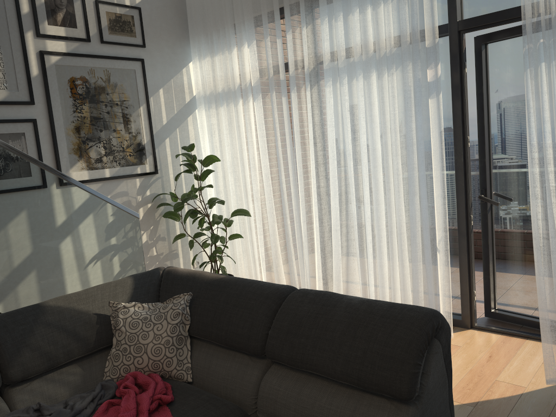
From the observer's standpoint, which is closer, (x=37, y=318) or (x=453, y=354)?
(x=37, y=318)

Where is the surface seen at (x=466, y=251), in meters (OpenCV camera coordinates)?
(1.28, 0.29, 3.26)

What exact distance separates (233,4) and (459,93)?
1.97m

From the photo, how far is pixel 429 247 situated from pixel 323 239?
85 centimetres

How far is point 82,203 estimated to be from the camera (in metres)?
2.56

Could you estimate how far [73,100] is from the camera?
3671mm

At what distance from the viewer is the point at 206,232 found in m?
4.70

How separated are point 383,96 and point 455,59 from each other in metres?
0.51

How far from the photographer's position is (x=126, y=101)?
401cm

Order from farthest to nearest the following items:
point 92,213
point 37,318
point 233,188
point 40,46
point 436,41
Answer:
1. point 233,188
2. point 40,46
3. point 436,41
4. point 92,213
5. point 37,318

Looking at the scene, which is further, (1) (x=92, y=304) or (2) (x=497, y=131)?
(2) (x=497, y=131)

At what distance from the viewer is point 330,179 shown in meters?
3.63

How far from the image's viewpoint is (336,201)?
3625 millimetres

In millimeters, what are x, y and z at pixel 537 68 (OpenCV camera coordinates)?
(1381, -746, 2559)

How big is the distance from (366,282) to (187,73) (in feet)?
8.28

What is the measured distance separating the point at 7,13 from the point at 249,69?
1802 millimetres

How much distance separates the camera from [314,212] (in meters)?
3.75

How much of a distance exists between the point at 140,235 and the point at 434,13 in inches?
87.7

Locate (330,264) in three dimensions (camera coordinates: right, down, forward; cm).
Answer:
(41, 44, 380)

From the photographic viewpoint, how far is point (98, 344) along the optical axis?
2.19 meters

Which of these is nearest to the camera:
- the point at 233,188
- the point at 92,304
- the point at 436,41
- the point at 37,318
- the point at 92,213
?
the point at 37,318

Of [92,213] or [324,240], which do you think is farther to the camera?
[324,240]

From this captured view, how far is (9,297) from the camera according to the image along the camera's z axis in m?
2.30
